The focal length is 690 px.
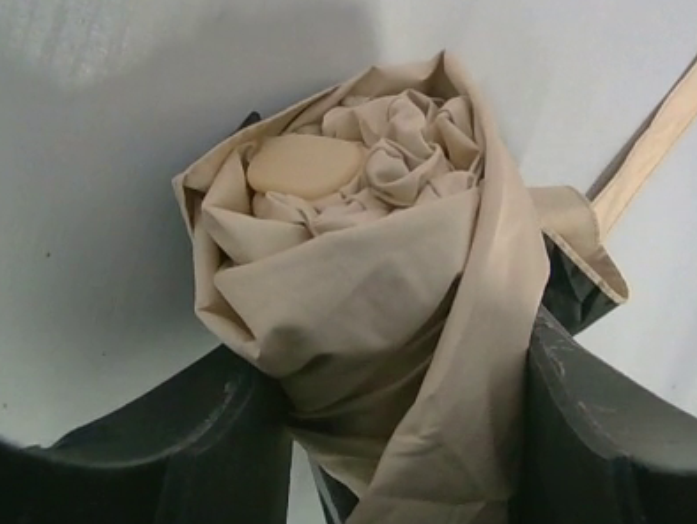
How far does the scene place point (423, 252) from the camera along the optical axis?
10.5 centimetres

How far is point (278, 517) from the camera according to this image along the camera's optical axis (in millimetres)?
119

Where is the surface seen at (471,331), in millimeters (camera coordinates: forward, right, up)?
(105, 19, -11)

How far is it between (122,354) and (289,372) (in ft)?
0.141

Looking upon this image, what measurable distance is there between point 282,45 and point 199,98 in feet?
0.066

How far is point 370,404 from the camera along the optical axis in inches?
4.40

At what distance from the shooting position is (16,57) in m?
0.101

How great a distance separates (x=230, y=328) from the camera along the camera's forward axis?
0.354 ft

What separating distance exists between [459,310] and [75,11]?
0.073 meters

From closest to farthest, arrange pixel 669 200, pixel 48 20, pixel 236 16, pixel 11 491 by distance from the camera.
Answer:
1. pixel 11 491
2. pixel 48 20
3. pixel 236 16
4. pixel 669 200

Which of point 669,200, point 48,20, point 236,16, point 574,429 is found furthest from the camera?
point 669,200

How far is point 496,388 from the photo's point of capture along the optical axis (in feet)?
0.360

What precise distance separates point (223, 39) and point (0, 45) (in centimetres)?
3.7

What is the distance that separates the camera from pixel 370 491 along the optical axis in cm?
10.6

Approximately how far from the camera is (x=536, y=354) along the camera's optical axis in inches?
4.34

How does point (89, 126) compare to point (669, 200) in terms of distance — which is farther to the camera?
point (669, 200)

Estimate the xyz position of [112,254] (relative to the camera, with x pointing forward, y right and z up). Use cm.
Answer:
(12.5, -4.1, 0.2)

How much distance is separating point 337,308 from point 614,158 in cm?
19.4

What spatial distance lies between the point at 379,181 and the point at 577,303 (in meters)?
0.095

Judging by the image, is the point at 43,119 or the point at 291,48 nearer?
the point at 43,119

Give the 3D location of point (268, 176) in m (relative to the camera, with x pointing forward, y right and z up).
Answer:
(0.120, -0.014, 0.015)

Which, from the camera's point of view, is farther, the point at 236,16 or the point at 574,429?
the point at 236,16

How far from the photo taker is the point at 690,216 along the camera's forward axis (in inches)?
13.97
